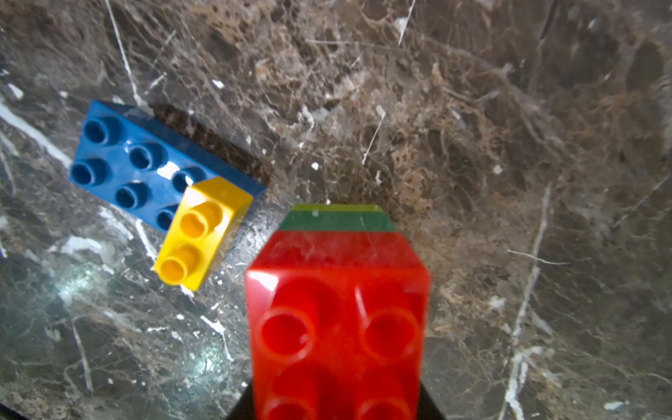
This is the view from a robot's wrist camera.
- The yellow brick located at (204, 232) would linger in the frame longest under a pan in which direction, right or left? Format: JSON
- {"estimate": "left"}
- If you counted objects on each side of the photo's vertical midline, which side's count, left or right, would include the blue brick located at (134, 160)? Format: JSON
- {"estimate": "left"}
